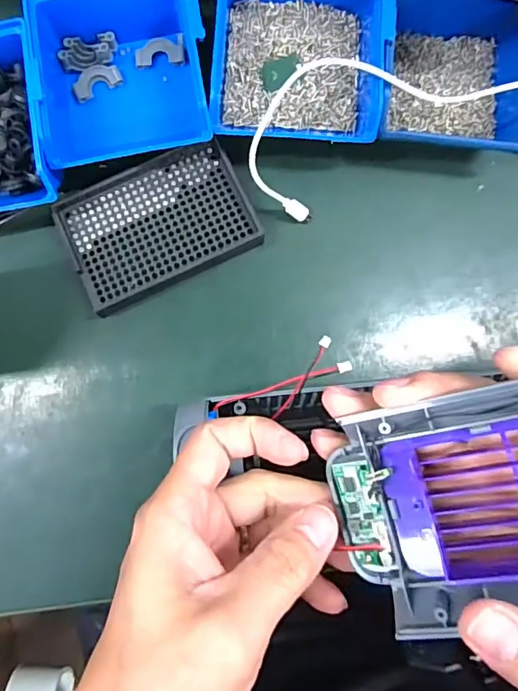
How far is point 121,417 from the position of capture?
36.4 cm

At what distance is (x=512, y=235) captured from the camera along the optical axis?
0.381m

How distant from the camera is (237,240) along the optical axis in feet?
1.166

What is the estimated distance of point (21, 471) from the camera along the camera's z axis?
353mm

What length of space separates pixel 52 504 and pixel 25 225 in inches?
8.16

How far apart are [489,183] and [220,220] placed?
0.206 meters

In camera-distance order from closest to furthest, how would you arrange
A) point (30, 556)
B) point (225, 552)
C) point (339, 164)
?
point (225, 552) → point (30, 556) → point (339, 164)

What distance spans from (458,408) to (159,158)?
26.8cm

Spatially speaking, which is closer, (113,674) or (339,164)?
(113,674)

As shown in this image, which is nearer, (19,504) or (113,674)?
(113,674)

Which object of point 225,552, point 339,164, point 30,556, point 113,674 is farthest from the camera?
point 339,164

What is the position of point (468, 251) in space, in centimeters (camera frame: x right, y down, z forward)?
(15.3, -7.1, 37.7)

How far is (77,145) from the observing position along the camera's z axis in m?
0.364

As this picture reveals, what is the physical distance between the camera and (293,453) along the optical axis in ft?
0.785

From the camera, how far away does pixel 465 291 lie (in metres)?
0.374

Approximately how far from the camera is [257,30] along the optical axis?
0.354 m

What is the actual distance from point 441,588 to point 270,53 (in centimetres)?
35.3

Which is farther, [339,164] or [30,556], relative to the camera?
[339,164]

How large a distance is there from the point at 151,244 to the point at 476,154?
25.8cm

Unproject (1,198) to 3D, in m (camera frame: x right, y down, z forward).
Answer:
(-0.199, -0.113, 0.351)

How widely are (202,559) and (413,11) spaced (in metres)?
0.409

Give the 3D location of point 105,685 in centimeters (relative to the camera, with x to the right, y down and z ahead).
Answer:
(-6.0, 12.8, 19.9)

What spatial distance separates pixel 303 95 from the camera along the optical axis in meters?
0.363
